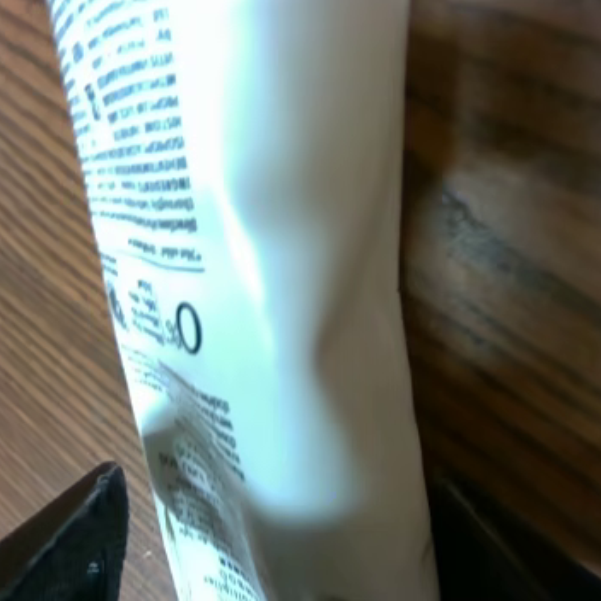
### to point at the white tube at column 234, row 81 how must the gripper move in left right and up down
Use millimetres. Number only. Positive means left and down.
[4, -67]

